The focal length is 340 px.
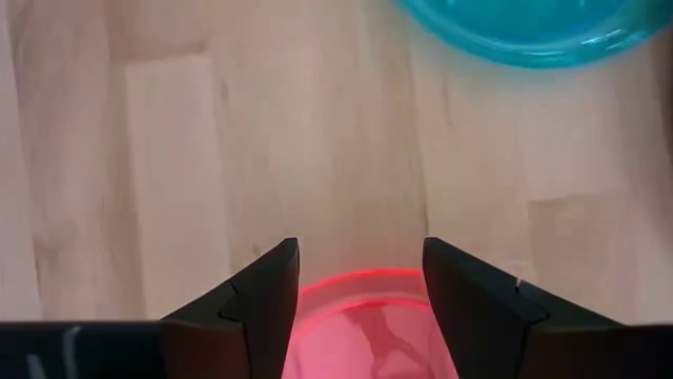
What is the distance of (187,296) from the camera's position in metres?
0.167

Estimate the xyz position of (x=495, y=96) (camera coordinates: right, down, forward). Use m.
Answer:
(0.079, -0.047, 0.166)

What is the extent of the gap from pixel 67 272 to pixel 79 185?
0.043 meters

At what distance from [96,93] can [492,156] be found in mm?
197

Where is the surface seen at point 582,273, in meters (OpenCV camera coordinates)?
(0.123, 0.041, 0.168)

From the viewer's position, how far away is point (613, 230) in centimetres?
16.7

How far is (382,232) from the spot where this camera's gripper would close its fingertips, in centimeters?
5.9

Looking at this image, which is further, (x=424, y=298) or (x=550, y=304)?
(x=424, y=298)

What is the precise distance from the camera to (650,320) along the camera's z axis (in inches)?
6.53

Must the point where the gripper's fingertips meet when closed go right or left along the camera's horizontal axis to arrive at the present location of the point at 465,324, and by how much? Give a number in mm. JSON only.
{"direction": "right", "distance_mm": 20}

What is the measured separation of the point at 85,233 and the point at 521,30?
0.763 feet

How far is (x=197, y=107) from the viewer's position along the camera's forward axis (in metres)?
0.166

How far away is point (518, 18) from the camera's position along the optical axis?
0.161m

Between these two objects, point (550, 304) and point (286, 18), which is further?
point (286, 18)

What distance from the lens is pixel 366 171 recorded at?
167mm

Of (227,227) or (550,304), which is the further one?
(227,227)

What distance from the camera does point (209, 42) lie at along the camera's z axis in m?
0.166

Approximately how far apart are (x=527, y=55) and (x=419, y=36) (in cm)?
5.1

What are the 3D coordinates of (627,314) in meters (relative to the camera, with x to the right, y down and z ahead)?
(0.145, 0.061, 0.167)

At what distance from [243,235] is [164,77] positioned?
0.283 feet

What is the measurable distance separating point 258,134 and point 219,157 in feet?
0.073

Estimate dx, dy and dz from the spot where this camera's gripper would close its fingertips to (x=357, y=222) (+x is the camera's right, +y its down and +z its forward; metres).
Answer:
(0.000, -0.003, 0.058)

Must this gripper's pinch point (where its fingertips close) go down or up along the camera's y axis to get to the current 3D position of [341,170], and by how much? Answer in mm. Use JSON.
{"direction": "up", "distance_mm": 29}

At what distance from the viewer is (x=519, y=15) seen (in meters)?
0.161

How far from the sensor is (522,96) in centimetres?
16.6
